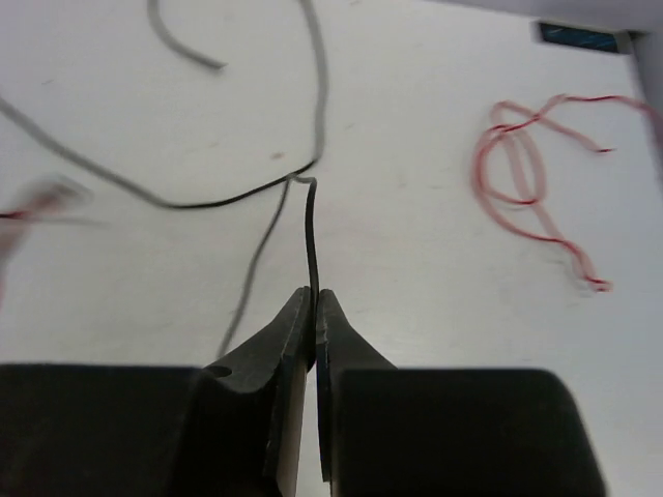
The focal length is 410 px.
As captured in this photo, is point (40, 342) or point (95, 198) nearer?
point (40, 342)

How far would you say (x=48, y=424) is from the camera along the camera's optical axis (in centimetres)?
3.2

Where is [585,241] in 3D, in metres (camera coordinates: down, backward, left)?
(-0.012, -0.375, -0.237)

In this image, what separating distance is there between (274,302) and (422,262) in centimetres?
12.9

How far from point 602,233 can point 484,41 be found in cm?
23.7

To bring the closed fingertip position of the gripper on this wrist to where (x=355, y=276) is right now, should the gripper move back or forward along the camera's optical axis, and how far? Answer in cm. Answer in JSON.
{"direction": "forward", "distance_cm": 18.3}

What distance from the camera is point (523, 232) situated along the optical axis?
367mm

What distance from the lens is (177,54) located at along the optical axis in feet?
1.230

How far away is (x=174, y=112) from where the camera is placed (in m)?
0.355

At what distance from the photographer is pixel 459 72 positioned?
41.8 centimetres

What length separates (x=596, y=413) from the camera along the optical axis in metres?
0.325

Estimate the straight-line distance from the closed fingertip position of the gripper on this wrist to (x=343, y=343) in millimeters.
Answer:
56

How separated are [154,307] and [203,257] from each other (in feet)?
0.169

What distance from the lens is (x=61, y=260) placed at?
0.993 feet

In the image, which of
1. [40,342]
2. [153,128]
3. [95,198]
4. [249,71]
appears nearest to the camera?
[40,342]

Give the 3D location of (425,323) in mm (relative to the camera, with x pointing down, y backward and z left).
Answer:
(56, -328, -75)

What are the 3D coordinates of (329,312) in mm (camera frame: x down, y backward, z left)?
(17, -117, 1)

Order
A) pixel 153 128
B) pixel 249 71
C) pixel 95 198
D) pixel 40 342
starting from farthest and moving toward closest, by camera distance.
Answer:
pixel 249 71 → pixel 153 128 → pixel 95 198 → pixel 40 342

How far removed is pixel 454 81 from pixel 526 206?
14.9 centimetres

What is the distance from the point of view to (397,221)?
1.160 feet

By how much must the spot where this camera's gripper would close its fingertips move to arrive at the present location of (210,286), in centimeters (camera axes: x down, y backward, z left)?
(0.8, -16.3, 8.7)

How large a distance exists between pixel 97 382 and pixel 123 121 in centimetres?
37.2

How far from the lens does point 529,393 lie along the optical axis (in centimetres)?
3.4

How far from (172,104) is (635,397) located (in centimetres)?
46.9

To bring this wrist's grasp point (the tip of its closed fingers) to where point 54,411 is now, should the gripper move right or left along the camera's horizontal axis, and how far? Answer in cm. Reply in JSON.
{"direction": "left", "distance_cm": 1.6}

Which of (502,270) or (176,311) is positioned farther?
(502,270)

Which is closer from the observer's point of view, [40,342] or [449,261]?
[40,342]
